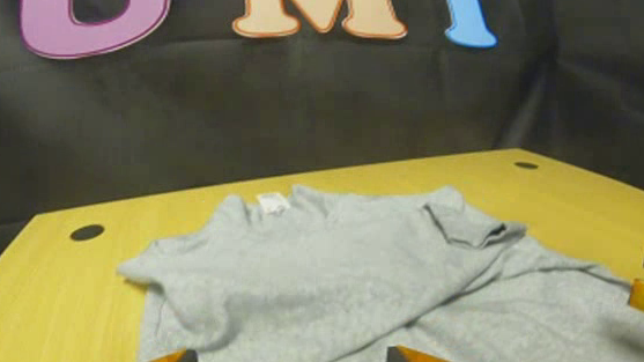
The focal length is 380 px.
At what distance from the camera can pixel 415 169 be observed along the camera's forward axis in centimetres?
74.2

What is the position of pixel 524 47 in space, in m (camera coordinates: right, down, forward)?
(0.515, -0.398, 0.786)

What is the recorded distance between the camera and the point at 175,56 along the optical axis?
0.595 m

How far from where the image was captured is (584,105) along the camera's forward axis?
2.900 feet

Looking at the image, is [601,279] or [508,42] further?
[508,42]

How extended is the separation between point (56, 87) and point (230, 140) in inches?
14.34

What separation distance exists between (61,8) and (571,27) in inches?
47.97

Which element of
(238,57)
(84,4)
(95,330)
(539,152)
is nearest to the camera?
(95,330)

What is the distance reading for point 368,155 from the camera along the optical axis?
2.545ft

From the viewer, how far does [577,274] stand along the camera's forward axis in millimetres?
297

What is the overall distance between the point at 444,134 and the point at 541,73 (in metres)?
0.373

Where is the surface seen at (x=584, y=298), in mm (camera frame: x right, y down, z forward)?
(241, 110, 256)

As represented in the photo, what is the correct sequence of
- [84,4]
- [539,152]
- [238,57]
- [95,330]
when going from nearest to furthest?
[95,330], [84,4], [238,57], [539,152]

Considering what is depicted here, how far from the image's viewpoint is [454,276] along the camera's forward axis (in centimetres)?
30.3

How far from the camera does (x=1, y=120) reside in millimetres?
502

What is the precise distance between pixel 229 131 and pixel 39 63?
41.2 cm

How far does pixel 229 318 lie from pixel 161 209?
0.379 m

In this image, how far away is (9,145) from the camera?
52.3 centimetres

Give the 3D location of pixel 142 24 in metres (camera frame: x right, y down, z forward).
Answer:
(-0.293, -0.311, 0.523)

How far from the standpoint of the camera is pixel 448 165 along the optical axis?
2.497ft

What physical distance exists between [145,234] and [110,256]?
7.0 centimetres

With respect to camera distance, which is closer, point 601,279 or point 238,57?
point 601,279
